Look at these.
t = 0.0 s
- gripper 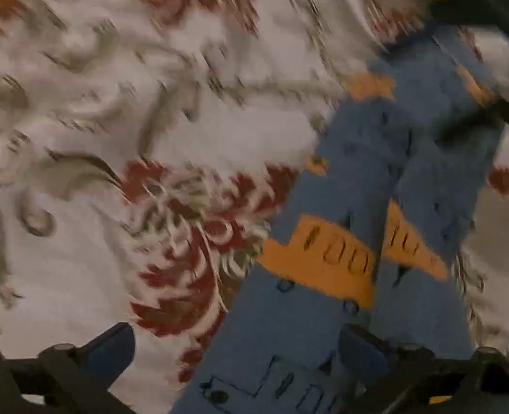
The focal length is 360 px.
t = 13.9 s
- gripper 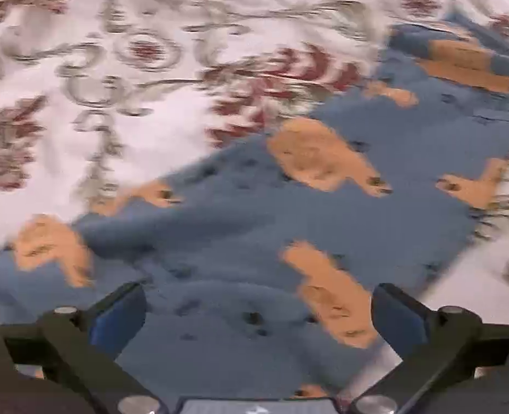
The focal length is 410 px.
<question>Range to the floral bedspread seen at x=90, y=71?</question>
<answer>I'd say 38.3 cm.</answer>
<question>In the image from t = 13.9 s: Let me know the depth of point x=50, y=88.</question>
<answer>Estimated at 37.2 cm.</answer>
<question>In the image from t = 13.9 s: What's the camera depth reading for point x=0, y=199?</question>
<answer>It's roughly 28.3 cm from the lens.</answer>
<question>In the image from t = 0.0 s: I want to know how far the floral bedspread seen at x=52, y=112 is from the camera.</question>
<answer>It's about 20.0 cm away.</answer>
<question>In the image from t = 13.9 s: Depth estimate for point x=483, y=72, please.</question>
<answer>I'd estimate 29.0 cm.</answer>
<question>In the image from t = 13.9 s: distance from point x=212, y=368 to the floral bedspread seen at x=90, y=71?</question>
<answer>I get 32.6 cm.</answer>
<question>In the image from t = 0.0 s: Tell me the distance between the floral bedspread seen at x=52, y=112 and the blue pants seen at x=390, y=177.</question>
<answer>Roughly 23.3 cm.</answer>
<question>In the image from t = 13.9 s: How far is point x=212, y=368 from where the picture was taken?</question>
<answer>Its depth is about 19.5 cm.</answer>
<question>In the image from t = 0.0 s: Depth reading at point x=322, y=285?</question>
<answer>It's 19.2 cm away.</answer>
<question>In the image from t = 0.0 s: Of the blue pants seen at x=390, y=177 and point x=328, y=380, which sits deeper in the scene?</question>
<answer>The blue pants seen at x=390, y=177, by depth.</answer>
